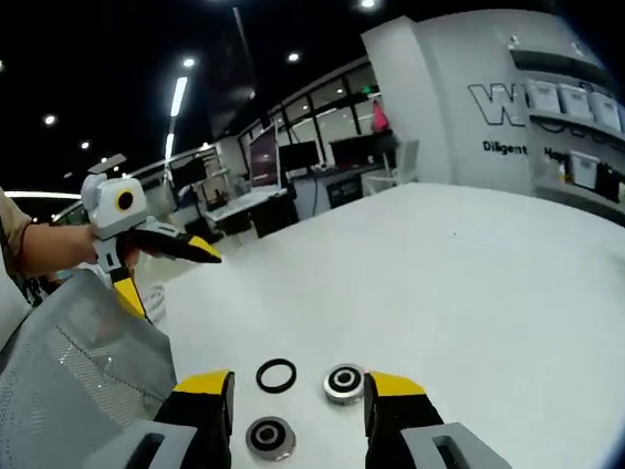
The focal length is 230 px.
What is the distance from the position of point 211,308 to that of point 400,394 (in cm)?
39.0

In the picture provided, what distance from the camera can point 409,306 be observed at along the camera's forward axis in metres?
0.293

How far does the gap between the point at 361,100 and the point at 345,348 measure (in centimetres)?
363.6

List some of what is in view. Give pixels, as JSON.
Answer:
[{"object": "ring", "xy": [277, 376]}]

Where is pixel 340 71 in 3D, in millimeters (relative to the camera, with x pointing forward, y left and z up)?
(2781, -429, 2377)

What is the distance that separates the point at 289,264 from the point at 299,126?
13.917ft

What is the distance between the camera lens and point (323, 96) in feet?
11.445

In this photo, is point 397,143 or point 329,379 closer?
point 329,379

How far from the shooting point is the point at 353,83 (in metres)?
2.998

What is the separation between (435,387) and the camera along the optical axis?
0.550 feet

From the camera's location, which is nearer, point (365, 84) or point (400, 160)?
point (400, 160)

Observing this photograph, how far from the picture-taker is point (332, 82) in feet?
10.591

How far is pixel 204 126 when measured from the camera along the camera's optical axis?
384.3 centimetres

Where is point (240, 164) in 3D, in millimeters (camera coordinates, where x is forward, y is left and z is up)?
(4736, 1522, 1542)

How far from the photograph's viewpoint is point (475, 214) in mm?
568

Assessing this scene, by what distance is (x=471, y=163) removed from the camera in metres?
0.953

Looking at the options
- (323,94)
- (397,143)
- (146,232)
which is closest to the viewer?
(146,232)

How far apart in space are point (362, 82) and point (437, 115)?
64.01 inches
